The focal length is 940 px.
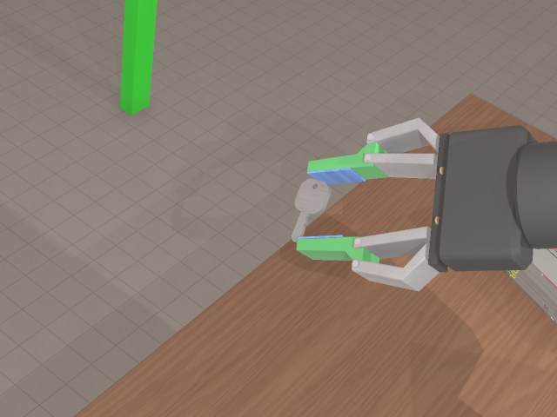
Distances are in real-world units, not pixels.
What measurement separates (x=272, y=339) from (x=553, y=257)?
299 mm

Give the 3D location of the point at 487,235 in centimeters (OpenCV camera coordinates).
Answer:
(12.6, 1.7, 56.6)

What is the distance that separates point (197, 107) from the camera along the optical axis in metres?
2.10

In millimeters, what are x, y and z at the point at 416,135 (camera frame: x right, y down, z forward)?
(93, -49, 631)

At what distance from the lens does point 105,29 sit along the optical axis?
226.7cm

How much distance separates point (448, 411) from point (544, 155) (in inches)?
13.50

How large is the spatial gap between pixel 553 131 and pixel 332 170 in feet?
5.63

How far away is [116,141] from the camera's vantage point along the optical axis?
1.97 m

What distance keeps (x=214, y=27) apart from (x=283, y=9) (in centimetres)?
22.1

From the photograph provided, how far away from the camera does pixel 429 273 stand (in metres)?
0.60

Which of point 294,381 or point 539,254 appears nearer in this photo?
point 294,381

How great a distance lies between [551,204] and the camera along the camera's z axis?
53.8 cm

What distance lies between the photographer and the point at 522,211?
54.8 centimetres

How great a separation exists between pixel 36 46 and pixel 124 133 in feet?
1.21

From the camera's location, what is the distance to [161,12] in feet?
7.75

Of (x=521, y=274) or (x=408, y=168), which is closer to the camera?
(x=408, y=168)

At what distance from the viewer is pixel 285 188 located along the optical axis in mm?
1938

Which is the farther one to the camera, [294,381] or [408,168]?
[294,381]

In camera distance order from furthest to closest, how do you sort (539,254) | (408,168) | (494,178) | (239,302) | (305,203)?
(539,254), (239,302), (305,203), (408,168), (494,178)

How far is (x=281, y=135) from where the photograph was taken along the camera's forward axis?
206.9 centimetres

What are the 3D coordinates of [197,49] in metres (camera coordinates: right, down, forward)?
(-0.195, -0.384, 2.265)

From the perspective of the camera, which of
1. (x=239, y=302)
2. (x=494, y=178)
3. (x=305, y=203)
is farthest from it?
(x=239, y=302)

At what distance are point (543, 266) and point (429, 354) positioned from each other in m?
0.15
